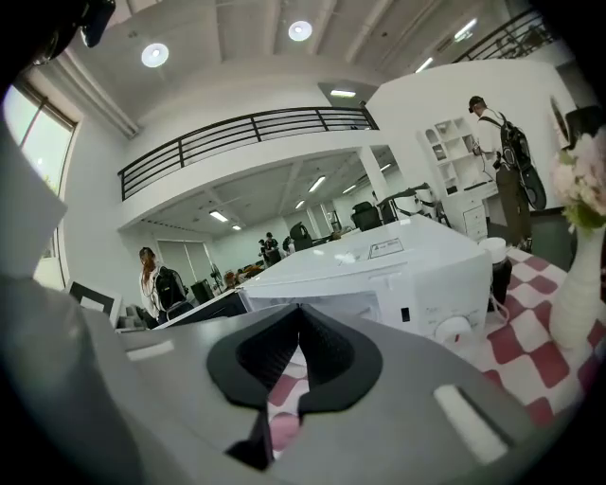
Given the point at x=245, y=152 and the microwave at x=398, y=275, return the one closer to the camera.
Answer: the microwave at x=398, y=275
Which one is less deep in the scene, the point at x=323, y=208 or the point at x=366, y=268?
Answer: the point at x=366, y=268
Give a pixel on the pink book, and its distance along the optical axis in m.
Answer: not in the image
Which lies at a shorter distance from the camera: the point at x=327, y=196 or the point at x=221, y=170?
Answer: the point at x=221, y=170
